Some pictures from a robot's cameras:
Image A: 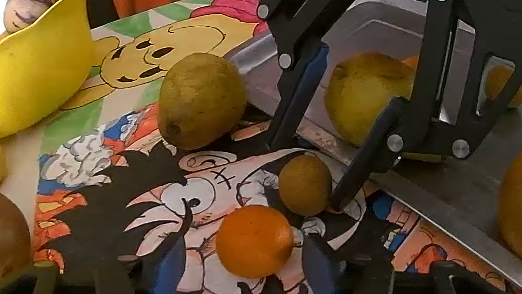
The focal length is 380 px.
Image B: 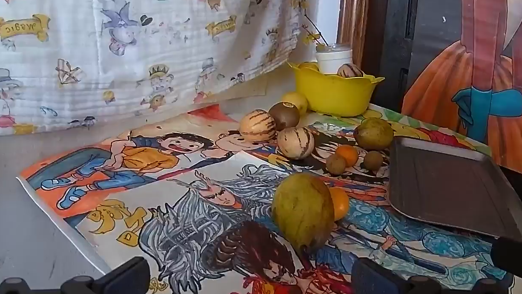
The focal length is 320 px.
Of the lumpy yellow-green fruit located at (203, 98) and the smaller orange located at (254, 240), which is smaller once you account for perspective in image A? the smaller orange
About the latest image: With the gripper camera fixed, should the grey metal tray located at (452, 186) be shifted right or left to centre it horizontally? left
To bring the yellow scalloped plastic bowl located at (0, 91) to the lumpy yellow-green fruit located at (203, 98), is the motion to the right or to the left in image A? right
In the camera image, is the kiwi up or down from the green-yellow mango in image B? up
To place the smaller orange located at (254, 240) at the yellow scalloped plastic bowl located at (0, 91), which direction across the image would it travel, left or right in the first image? left
